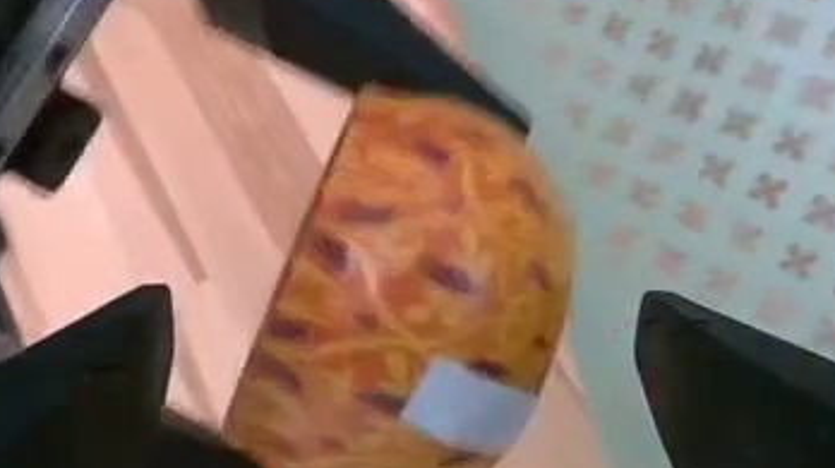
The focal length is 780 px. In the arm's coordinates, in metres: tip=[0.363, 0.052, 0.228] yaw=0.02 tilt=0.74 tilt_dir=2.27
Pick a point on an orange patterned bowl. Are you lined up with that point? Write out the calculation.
Orange patterned bowl: pixel (411, 294)
Spot straight below the gripper: (410, 320)
Gap right in the image ~ 0.007 m
Gap up in the image ~ 0.003 m
Image right, in the arm's axes = (cos(yaw), sin(yaw)) = (cos(0.02), sin(0.02)) = (1.000, 0.020)
Image up, in the arm's axes = (-sin(yaw), cos(yaw)) = (-0.020, 1.000)
Move = gap right * image right + gap up * image up = 0.007 * (1.000, 0.020) + 0.003 * (-0.020, 1.000) = (0.007, 0.003) m
New position = tip + move = (0.363, 0.052) + (0.007, 0.003) = (0.370, 0.055) m
Length of the move = sqrt(0.007**2 + 0.003**2) = 0.008 m
Lined up (within 0.02 m)? 0.008 < 0.02, so yes
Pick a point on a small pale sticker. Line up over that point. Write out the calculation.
Small pale sticker: pixel (461, 402)
Spot straight below the gripper: (410, 320)
Gap right in the image ~ 0.011 m
Gap up in the image ~ -0.010 m
Image right, in the arm's axes = (cos(yaw), sin(yaw)) = (cos(0.02), sin(0.02)) = (1.000, 0.020)
Image up, in the arm's axes = (-sin(yaw), cos(yaw)) = (-0.020, 1.000)
Move = gap right * image right + gap up * image up = 0.011 * (1.000, 0.020) + (-0.010) * (-0.020, 1.000) = (0.011, -0.010) m
New position = tip + move = (0.363, 0.052) + (0.011, -0.010) = (0.374, 0.042) m
Length of the move = sqrt(0.011**2 + (-0.010)**2) = 0.015 m
Lined up before moving (within 0.02 m)? 0.015 < 0.02, so yes
